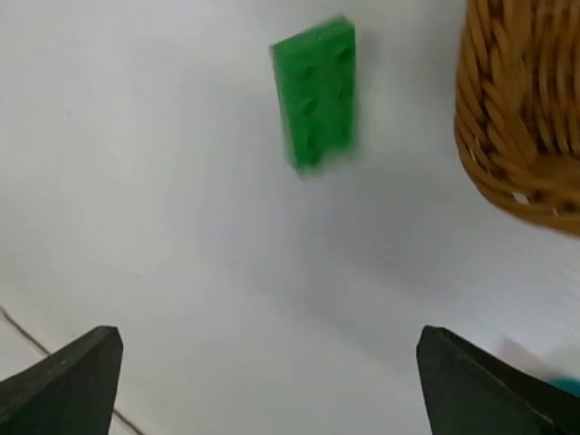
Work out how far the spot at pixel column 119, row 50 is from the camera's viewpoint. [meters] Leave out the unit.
0.324

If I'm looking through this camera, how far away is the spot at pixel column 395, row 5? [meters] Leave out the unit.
0.256

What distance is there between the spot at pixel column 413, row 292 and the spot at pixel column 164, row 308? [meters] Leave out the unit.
0.153

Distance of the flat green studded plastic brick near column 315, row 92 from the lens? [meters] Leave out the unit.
0.223

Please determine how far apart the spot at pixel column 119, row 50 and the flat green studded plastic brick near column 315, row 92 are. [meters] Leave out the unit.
0.154

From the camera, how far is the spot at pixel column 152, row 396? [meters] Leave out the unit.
0.360

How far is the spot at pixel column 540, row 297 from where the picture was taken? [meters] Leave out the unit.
0.249

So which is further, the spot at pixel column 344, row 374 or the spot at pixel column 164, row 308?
spot at pixel column 164, row 308

